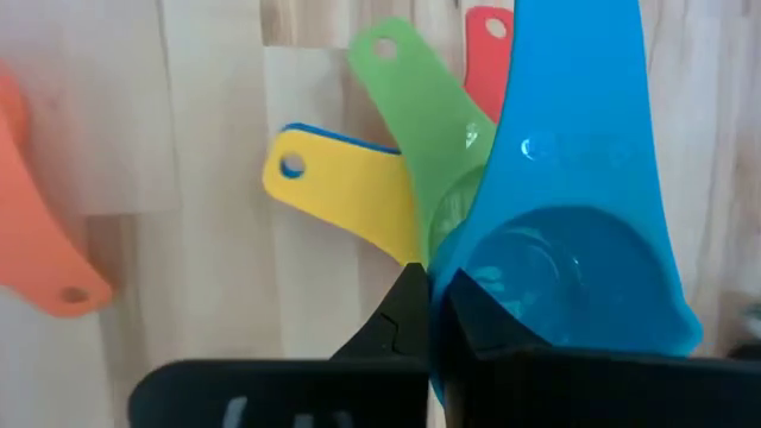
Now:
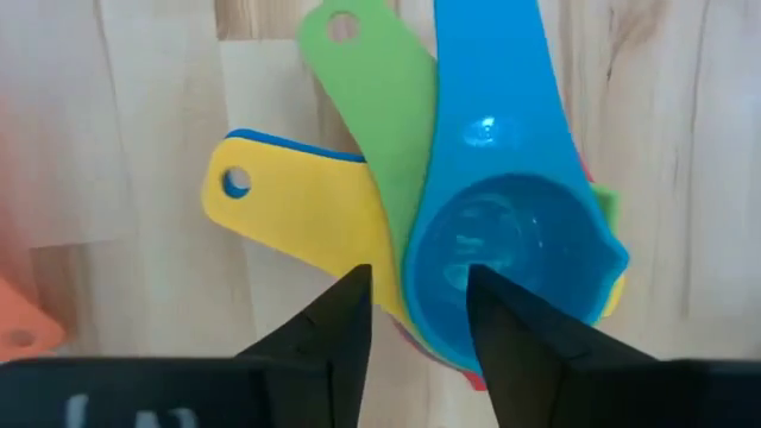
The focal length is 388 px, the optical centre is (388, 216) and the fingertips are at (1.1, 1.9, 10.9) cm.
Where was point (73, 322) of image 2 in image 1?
[120, 284]
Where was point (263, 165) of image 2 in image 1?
[318, 153]
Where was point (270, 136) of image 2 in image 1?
[325, 130]
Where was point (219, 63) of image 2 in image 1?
[262, 66]
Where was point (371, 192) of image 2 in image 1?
[405, 181]
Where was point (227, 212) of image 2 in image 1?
[284, 189]
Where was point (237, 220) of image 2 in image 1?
[293, 196]
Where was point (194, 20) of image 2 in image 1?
[242, 25]
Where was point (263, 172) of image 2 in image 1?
[317, 159]
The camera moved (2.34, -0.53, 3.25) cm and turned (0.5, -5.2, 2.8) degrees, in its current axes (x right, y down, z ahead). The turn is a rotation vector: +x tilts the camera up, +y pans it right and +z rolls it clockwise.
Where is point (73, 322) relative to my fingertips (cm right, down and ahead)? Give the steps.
Match in image 1: (120, 284)
Lens distortion: small
Without the rotation = (120, 284) rotated by (-0.5, 5.2, -2.8) degrees = (172, 295)
Shift in x = 172 - 73 = 99 px
Pixels from centre = 172 - 388 = -216 px
Depth = (focal length * move right - pixels from centre * move ahead) / shift = (388 * 2.34 - (-216) * 3.25) / 99 = (907.92 - (-702)) / 99 = 1609.92 / 99 = 16.3 cm
Right of the camera: about -13.5 cm
Down from the camera: about 4.5 cm
From the fingertips = (right, down, depth) - fingertips = (-13.5, 4.5, 16.3) - (1.1, 1.9, 10.9) = (-14.6, 2.6, 5.4) cm
If I closed now, would that point be between the fingertips? no
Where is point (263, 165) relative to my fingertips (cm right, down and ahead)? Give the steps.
Match in image 1: (318, 153)
Lens distortion: small
Without the rotation = (318, 153) rotated by (-0.5, 5.2, -2.8) degrees = (351, 160)
Shift in x = 351 - 263 = 88 px
Pixels from centre = 351 - 388 = -37 px
Depth = (focal length * move right - pixels from centre * move ahead) / shift = (388 * 2.34 - (-37) * 3.25) / 88 = (907.92 - (-120.25)) / 88 = 1028.17 / 88 = 11.7 cm
Right of the camera = (x - centre x) * depth / focal length = (263 - 388) * 11.7 / 388 = -3.8 cm
Down from the camera = (y - centre y) * depth / focal length = (165 - 216) * 11.7 / 388 = -1.5 cm
From the fingertips = (right, down, depth) - fingertips = (-3.8, -1.5, 11.7) - (1.1, 1.9, 10.9) = (-4.9, -3.4, 0.8) cm
If I closed now, would that point be between the fingertips? no
